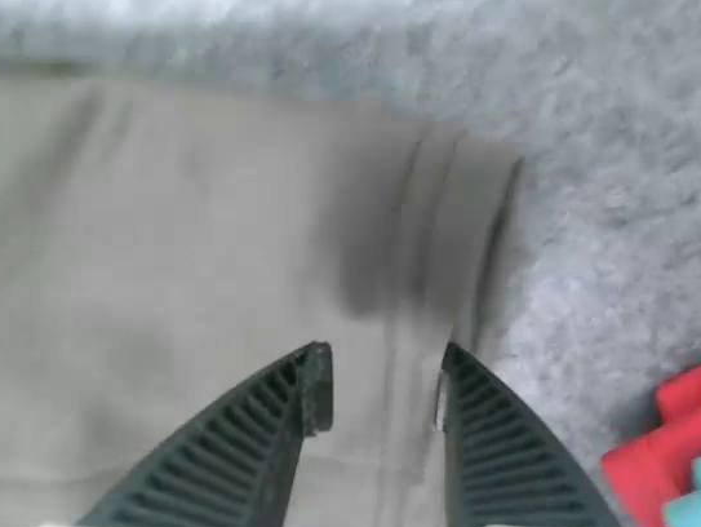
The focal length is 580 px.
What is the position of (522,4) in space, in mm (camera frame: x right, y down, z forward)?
(43, -65, 146)

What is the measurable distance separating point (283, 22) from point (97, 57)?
50 mm

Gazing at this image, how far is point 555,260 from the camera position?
16.5cm

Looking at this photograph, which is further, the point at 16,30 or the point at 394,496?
the point at 394,496

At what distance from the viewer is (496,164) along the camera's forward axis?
0.519 feet

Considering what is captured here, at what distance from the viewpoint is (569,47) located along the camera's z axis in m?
0.148

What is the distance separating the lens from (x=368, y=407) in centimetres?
18.0

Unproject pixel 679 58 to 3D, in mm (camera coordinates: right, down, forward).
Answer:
(84, -53, 147)

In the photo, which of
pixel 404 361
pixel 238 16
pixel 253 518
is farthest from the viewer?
pixel 404 361

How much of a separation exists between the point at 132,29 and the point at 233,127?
3.4cm

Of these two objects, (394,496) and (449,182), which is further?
(394,496)

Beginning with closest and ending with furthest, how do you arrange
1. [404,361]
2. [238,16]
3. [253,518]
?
[253,518], [238,16], [404,361]

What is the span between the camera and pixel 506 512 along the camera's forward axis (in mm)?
83

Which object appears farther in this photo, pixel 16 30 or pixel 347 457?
pixel 347 457

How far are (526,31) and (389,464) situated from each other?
0.134 metres

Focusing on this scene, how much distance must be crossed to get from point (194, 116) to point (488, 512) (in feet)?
0.403

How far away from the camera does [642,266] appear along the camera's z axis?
16.4cm

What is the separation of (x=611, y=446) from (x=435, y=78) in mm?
127

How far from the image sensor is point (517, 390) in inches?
7.09

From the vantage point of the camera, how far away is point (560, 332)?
172mm

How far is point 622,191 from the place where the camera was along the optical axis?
15.8 cm

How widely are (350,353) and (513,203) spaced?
6.4 centimetres

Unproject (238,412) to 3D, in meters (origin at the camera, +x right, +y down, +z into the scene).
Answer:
(-0.021, 0.027, 0.108)
